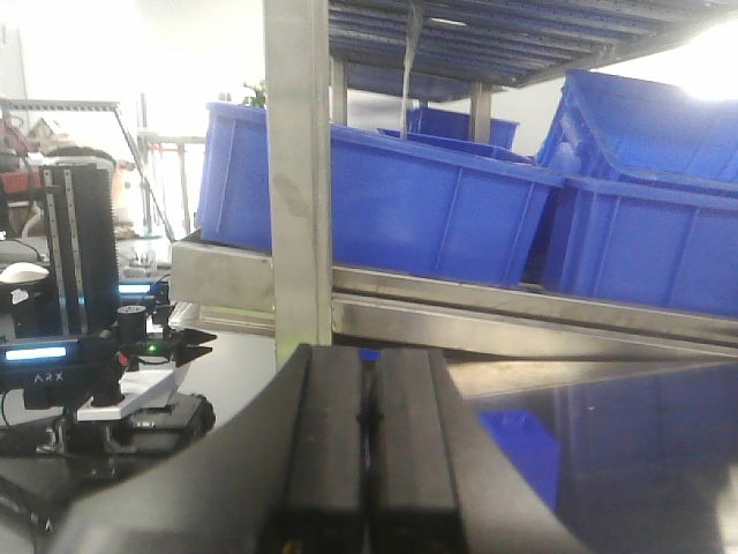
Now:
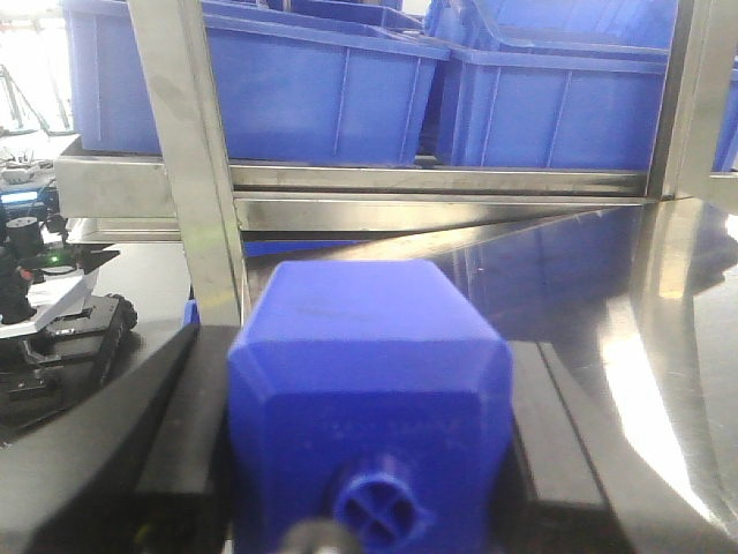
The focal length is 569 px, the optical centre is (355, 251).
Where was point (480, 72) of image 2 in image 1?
[597, 200]
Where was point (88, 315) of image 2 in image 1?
[170, 411]
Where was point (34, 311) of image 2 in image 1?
[122, 397]
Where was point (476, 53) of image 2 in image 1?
[594, 181]
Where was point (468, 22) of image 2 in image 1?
[585, 154]
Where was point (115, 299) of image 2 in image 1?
[198, 399]
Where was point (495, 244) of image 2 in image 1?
[605, 384]
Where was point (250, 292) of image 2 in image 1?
hidden
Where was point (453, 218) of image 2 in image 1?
[560, 349]
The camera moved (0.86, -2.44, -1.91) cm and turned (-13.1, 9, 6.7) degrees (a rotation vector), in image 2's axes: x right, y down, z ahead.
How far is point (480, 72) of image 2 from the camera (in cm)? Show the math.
Same point in image 1: (597, 200)
Lens distortion: small
With the camera's turn undone = (597, 200) rotated by (13.1, -9, -6.7) degrees = (492, 47)
Parallax in y = 47 - 72 = -25 px
Pixels from centre = 47 - 251 = -204 px
Depth = (focal length · move down - pixels from centre · move ahead) / parallax = (569 · (-2.44) - (-204) · (-1.91)) / (-25) = (-1388.36 - 389.64) / (-25) = -1778 / (-25) = 71.1 cm
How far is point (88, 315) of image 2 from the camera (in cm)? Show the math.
Same point in image 1: (170, 411)
Lens distortion: small
With the camera's turn undone = (170, 411) rotated by (13.1, -9, -6.7) degrees = (89, 308)
Parallax in y = 308 - 315 = -7 px, too small to triangulate
Depth by eye ≈ 170.7 cm
